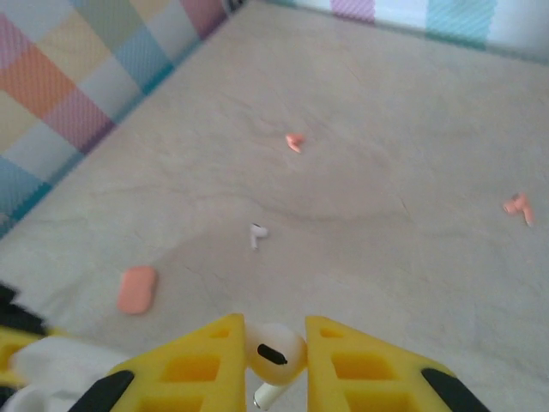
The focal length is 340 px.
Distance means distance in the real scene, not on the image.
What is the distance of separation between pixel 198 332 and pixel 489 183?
0.388m

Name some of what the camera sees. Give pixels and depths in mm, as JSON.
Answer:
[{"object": "white earbud", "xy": [275, 353], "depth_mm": 84}, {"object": "closed pink case", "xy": [136, 287], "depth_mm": 424}]

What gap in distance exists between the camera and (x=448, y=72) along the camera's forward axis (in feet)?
1.488

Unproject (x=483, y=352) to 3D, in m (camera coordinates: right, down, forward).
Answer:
(0.189, 0.129, 0.296)

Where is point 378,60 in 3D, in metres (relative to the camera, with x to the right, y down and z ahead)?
(0.163, -0.221, 0.505)

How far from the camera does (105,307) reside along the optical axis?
17.53 inches

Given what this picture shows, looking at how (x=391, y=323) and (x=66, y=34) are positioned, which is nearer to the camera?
(x=391, y=323)

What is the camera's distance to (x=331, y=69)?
526 mm

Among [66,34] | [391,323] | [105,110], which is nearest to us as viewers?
[391,323]

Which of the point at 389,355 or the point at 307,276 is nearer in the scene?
the point at 389,355

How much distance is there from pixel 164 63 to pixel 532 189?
0.676m

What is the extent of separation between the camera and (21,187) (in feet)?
2.025

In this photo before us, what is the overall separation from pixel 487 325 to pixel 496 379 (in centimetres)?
4.4

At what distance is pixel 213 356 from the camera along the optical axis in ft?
0.229

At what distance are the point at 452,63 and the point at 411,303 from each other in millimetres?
337

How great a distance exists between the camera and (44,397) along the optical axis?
133mm

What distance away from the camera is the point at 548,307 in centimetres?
29.7

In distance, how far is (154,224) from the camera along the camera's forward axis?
487 millimetres
